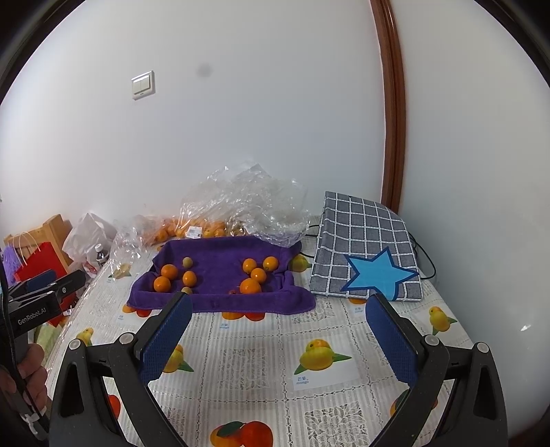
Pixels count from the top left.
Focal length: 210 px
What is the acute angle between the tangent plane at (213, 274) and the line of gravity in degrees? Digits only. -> 89
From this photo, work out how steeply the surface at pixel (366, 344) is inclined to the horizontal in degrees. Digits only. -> 0
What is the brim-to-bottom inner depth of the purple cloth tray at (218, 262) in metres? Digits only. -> 0.03
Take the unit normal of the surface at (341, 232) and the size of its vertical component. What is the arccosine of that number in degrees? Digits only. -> 26
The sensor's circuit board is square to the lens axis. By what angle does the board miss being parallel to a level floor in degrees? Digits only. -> 63
